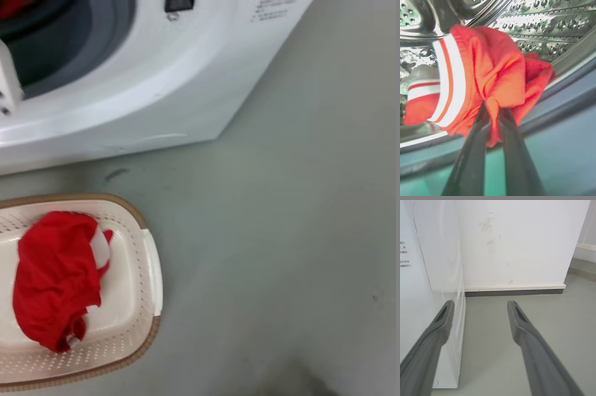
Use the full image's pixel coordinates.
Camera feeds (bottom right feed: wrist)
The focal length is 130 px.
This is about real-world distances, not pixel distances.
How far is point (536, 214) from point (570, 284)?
64.5 centimetres

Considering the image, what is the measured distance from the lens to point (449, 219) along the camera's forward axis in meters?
0.405

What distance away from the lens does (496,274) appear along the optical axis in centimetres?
87.4

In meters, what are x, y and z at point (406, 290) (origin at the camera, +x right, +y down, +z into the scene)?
(-0.156, -0.013, 0.209)

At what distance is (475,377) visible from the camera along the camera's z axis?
513 mm

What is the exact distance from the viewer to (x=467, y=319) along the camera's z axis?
29.90 inches

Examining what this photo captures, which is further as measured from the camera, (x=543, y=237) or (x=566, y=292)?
(x=566, y=292)

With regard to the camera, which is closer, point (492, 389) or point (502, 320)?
point (492, 389)

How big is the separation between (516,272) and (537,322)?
1.084ft

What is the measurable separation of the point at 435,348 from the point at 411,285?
0.599 feet

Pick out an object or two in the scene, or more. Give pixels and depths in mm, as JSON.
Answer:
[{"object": "dark baseboard", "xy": [514, 293], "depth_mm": 956}, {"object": "machine", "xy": [408, 309], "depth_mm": 231}, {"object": "white wall", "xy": [517, 240], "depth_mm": 769}]

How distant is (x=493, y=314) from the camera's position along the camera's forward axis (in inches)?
31.89

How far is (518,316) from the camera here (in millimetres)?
95

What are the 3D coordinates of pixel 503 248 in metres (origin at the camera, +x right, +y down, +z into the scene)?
(0.031, -0.288, 0.785)

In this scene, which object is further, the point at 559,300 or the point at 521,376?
the point at 559,300

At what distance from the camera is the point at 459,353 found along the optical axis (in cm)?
51.5

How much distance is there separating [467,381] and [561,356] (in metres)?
0.400

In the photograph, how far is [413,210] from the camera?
156 millimetres
